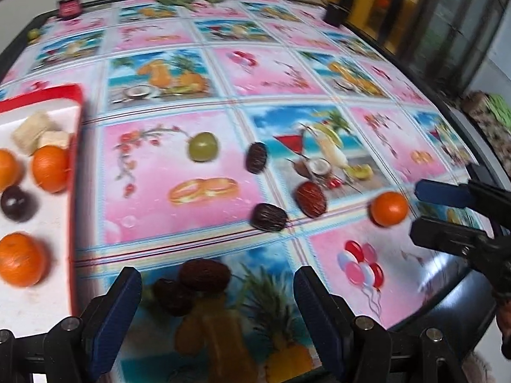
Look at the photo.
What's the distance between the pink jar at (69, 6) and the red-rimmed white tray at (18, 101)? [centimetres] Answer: 41
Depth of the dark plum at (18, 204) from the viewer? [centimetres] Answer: 15
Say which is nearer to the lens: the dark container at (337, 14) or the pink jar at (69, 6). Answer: pink jar
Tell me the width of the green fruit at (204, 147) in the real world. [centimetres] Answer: 3
